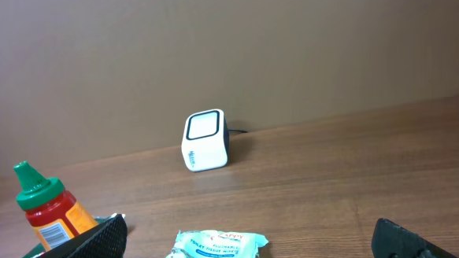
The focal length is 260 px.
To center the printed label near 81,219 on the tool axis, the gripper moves 19.0 cm left and 13.2 cm down.
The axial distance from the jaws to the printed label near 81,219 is 14.7 cm.
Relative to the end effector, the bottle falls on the left.
